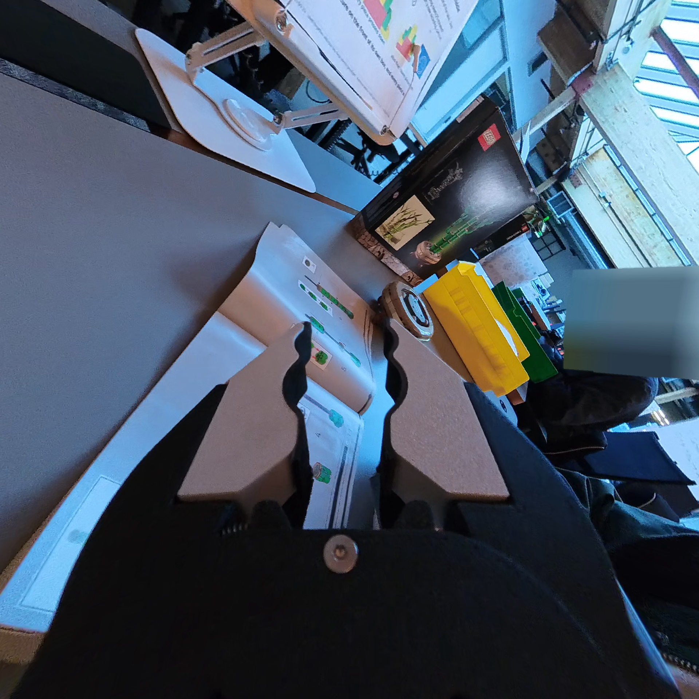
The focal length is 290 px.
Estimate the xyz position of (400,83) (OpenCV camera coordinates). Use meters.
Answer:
(0.066, -0.346, 0.382)

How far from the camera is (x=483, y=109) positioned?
40.2 cm

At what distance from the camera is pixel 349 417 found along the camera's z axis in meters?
0.298

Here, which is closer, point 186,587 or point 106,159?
point 186,587

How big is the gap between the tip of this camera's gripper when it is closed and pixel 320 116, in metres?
0.417

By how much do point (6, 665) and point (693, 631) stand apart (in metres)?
0.514

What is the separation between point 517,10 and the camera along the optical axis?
4.550 metres

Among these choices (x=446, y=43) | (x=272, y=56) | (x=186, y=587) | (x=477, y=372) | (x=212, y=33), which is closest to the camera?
(x=186, y=587)

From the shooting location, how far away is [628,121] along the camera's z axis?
4.650 metres

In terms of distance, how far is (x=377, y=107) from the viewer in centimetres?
37.9

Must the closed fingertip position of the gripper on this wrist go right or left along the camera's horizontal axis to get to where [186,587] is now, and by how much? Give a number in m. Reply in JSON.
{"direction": "left", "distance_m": 0.025}

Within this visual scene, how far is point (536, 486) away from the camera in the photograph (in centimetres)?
6.4

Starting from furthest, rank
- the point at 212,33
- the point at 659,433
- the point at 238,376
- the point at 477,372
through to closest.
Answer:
the point at 659,433 → the point at 212,33 → the point at 477,372 → the point at 238,376

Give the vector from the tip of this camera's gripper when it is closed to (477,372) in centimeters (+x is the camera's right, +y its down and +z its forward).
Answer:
(28.2, 6.6, 49.5)

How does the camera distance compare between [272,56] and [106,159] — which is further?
[272,56]

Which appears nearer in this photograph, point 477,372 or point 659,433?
point 477,372

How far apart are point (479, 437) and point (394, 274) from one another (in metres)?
0.551

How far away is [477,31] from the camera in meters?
4.683

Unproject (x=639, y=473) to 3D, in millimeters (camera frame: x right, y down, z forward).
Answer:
(1028, 439, 1038)

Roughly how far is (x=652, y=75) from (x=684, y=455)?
20.828 ft

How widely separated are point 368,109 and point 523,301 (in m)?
1.219

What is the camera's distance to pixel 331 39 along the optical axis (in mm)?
287

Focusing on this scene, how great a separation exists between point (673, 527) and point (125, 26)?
90.4 centimetres

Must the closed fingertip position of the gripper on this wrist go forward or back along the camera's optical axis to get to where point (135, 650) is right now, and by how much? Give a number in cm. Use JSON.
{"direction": "back", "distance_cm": 11.2}

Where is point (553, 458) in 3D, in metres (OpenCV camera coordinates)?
(0.824, 0.442, 1.184)

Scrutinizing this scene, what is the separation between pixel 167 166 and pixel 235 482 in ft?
1.047

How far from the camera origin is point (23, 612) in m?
0.112
